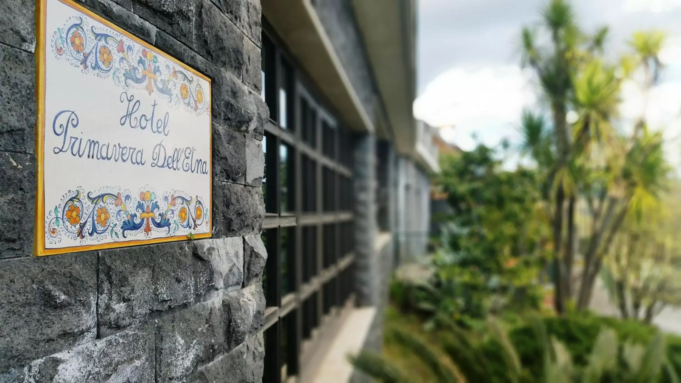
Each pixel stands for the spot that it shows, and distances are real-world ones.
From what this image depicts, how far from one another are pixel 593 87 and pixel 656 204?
2.15 meters

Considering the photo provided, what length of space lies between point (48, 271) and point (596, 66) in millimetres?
6903

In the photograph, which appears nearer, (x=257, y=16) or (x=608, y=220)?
(x=257, y=16)

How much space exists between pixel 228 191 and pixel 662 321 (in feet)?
36.3

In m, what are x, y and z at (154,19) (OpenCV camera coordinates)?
(-0.38, -0.35, 0.95)

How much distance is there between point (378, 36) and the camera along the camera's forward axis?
4.38 meters

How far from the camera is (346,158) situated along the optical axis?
14.9ft

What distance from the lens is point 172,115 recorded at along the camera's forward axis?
101 cm

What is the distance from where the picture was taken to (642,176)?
6.51m

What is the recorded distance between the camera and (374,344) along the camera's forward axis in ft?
16.6

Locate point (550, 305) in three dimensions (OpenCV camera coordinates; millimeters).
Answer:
(4356, 2353, 9672)

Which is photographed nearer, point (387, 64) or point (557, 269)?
point (387, 64)

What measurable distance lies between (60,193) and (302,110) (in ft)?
7.49

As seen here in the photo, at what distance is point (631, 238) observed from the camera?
837cm

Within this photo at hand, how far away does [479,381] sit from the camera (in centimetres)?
318

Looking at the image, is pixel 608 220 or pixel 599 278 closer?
pixel 608 220

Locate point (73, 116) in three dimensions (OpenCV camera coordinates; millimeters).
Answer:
(-430, -121, 754)

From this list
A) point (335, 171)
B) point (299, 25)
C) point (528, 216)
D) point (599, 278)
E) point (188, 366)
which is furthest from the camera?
point (599, 278)

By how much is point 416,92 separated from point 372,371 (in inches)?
162

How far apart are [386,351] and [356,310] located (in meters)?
1.72

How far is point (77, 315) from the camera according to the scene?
754mm

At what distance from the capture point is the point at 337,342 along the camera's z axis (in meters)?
3.60

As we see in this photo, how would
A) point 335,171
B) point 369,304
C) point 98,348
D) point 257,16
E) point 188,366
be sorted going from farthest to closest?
point 369,304 > point 335,171 > point 257,16 > point 188,366 > point 98,348
